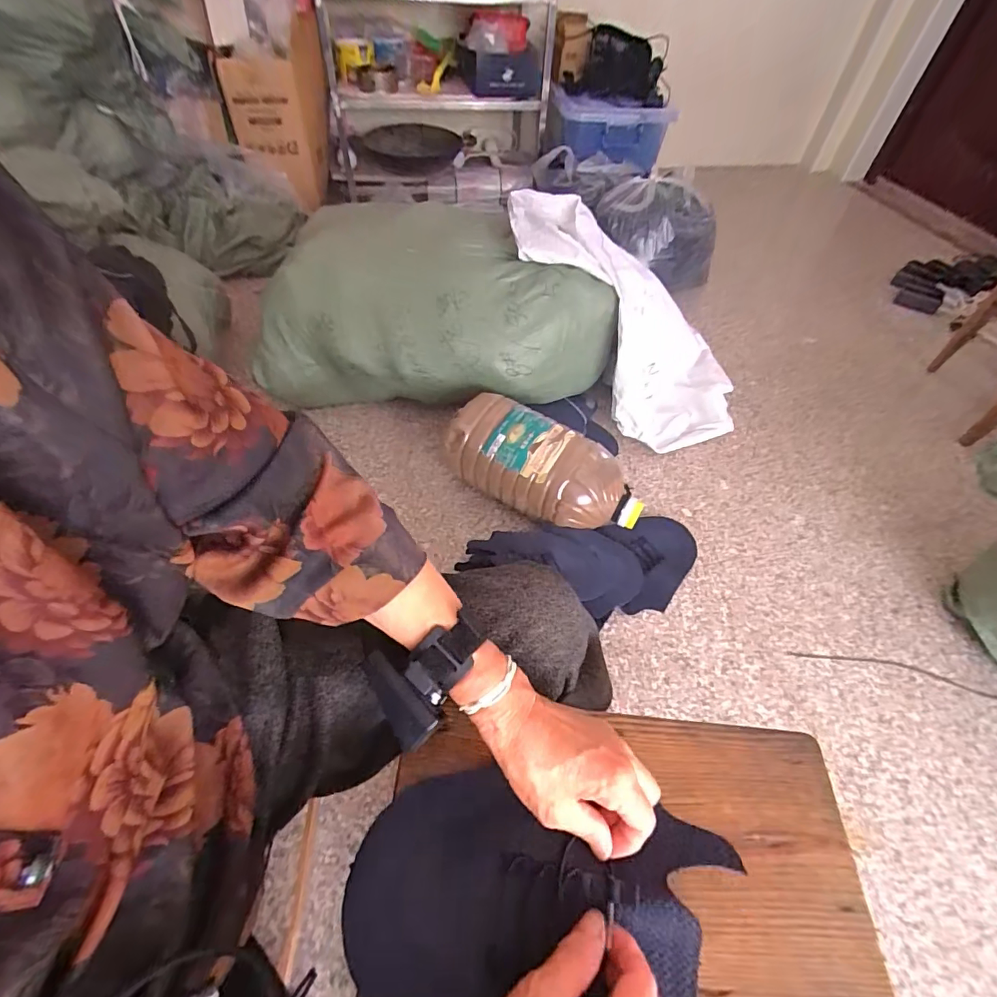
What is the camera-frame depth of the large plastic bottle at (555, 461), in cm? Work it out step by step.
Edges: (450, 421), (639, 516)
Actual size across the line of sight: about 41.0 cm
Apparent size = sqrt((639 - 450)^2 + (516 - 421)^2) = 212 px
Focal length: about 470 px
Depth = focal length * actual size / apparent size = 470 * 41.0 / 212 = 90.9 cm
